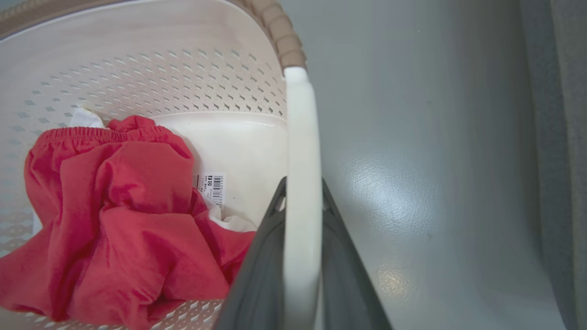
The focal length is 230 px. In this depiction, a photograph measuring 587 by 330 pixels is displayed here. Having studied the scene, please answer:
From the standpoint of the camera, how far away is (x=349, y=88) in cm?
22.7

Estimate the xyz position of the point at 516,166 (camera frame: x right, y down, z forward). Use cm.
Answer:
(19.2, 0.1, 18.5)

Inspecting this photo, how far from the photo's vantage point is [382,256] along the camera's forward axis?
0.206 meters

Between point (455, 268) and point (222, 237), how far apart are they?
202mm

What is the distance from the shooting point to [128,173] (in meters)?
0.163

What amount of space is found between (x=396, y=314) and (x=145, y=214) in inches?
8.84

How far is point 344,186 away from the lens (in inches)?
8.64

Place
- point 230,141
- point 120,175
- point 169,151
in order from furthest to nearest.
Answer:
1. point 230,141
2. point 169,151
3. point 120,175

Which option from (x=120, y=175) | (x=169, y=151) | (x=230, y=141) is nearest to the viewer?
(x=120, y=175)

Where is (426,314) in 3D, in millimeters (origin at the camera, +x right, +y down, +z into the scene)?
(117, 132, 192)

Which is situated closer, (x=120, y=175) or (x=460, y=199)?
(x=120, y=175)

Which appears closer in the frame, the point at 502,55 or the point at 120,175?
the point at 120,175

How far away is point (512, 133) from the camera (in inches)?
7.44

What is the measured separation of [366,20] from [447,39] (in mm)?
81

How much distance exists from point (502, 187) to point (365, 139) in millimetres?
122

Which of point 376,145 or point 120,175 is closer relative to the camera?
point 120,175

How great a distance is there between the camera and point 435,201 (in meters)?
0.201

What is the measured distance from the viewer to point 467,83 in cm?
20.3

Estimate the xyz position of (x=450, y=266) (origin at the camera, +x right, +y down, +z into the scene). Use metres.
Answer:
(0.139, 0.090, 0.193)

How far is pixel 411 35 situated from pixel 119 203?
0.297 m

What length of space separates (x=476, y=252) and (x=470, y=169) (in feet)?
0.236

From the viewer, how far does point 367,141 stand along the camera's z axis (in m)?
0.219

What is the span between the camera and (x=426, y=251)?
0.652 ft
